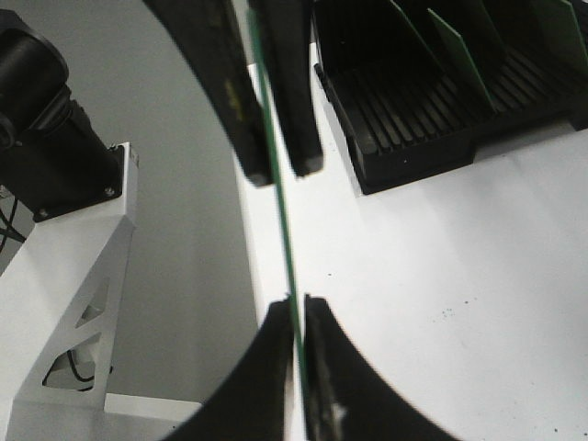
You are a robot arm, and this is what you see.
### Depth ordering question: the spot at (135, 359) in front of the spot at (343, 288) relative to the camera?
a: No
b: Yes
a

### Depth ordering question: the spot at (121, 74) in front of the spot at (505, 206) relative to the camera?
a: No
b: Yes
a

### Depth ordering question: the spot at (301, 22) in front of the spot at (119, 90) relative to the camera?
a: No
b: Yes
b

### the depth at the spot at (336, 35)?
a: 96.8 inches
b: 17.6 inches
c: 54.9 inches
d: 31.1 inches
b

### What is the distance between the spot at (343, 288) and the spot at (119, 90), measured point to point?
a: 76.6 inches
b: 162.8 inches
a

